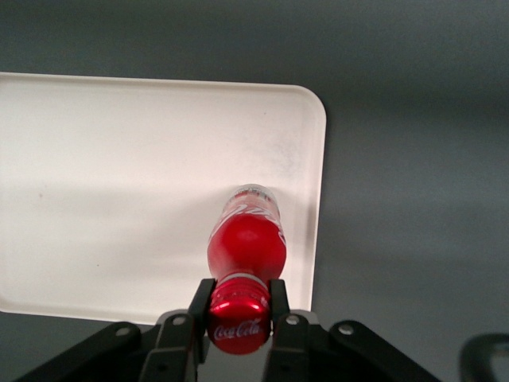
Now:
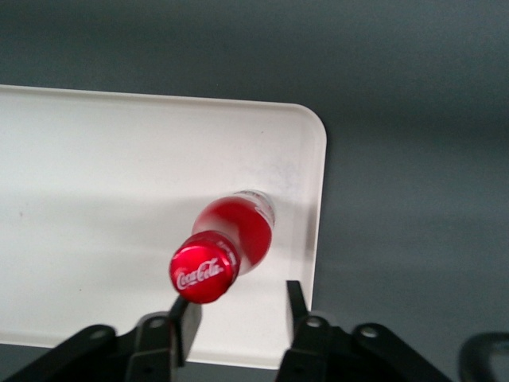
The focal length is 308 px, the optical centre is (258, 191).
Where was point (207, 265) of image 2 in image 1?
moved
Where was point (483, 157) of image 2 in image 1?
[478, 133]
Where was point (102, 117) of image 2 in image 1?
[112, 102]
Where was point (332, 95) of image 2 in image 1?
[331, 76]
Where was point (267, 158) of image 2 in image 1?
[270, 138]
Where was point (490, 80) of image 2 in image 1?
[484, 58]
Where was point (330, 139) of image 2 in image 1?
[329, 119]
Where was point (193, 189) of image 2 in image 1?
[200, 169]
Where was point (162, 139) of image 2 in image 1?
[170, 122]
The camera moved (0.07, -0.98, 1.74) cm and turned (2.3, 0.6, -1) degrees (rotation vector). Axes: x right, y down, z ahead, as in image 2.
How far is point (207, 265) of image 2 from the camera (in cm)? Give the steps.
In image 1: it moved, so can't triangulate
Depth: about 12.4 cm
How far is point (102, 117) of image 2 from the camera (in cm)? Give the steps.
In image 1: (112, 102)
Lens distortion: small
With the camera's turn undone = (112, 102) rotated by (-2.3, -0.6, 1) degrees = (111, 112)
Parallax in x = 111 - 102 = 9 px, too small to triangulate
Depth: about 30.8 cm
